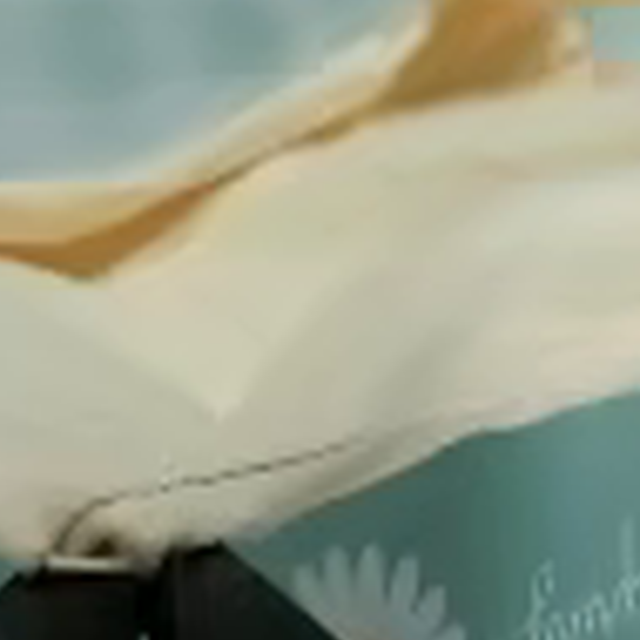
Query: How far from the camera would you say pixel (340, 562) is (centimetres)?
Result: 65.6 centimetres
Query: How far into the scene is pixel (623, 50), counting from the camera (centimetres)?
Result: 85.1 centimetres
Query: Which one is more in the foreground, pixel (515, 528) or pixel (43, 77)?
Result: Pixel (43, 77)
